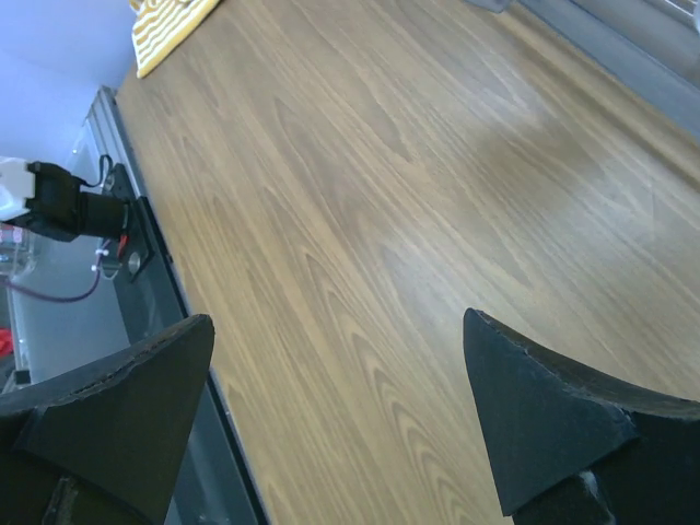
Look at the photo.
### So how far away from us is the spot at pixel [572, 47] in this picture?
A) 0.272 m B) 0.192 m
A

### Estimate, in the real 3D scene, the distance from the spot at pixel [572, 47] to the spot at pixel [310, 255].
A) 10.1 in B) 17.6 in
A

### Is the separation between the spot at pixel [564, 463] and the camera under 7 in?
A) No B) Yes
B

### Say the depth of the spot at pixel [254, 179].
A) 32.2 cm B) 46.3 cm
B

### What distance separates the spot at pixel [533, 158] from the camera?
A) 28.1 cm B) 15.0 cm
A

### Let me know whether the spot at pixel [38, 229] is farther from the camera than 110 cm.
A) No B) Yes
A

